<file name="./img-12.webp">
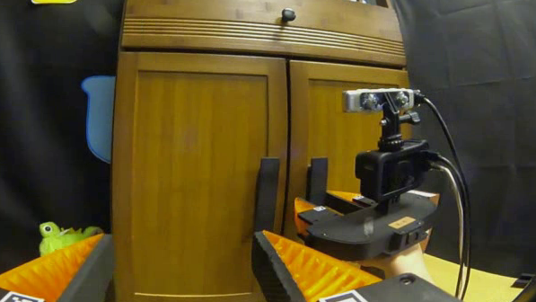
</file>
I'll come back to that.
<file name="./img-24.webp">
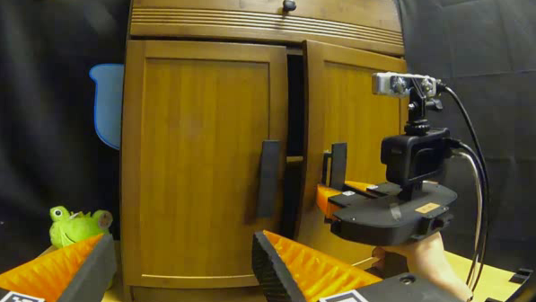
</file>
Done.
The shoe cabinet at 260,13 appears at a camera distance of 46.4 cm.
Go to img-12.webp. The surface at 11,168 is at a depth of 62.3 cm.
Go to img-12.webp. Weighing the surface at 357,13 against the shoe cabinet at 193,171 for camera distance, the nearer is the shoe cabinet at 193,171.
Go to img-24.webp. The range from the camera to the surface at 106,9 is 73.5 cm.
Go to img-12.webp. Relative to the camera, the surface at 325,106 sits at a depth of 50.1 cm.
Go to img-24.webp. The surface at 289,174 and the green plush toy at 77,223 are 45.2 cm apart.
